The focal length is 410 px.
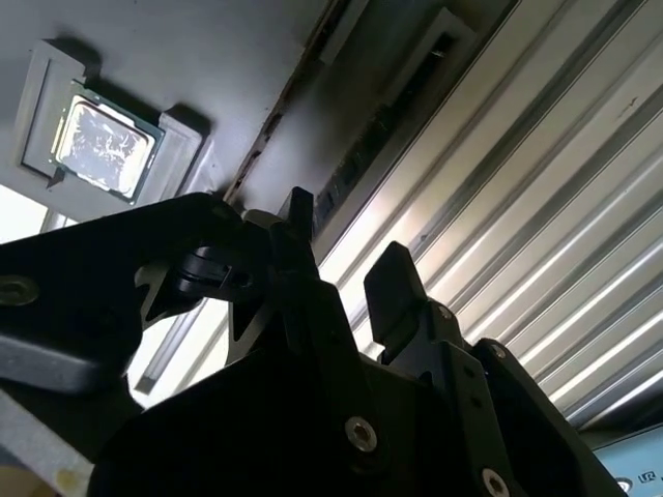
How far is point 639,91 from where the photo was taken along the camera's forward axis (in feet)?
0.56

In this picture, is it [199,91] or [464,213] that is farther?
[464,213]

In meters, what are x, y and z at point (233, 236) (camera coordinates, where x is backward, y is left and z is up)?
(-0.103, 0.024, 0.003)

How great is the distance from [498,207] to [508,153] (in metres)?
0.03

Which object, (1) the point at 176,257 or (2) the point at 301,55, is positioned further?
(2) the point at 301,55

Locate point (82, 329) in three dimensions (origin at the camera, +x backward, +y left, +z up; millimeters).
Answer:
(-64, 39, -13)

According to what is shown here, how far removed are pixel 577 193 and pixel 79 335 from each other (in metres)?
0.21

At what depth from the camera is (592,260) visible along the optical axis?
0.689 feet

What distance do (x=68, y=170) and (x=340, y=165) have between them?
0.371 ft

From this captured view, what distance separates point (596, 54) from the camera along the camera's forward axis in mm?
164

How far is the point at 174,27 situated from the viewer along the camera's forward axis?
0.15 metres

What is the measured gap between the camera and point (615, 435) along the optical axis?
0.26 m

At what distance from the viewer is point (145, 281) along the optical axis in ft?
0.27

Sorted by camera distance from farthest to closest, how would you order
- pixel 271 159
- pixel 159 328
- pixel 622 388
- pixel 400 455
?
pixel 622 388
pixel 159 328
pixel 271 159
pixel 400 455

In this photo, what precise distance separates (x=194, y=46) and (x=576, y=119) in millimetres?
161

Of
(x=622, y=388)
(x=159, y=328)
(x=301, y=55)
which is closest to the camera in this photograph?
(x=301, y=55)

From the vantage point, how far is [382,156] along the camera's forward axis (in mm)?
167

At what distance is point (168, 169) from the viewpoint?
169 mm

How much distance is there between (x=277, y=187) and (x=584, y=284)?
0.557ft

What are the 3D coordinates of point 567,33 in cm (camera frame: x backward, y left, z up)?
(-16.0, -9.3, 8.5)

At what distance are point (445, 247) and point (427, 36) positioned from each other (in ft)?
0.34

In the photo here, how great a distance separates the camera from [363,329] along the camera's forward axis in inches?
9.11

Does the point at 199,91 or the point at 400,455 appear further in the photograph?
the point at 199,91
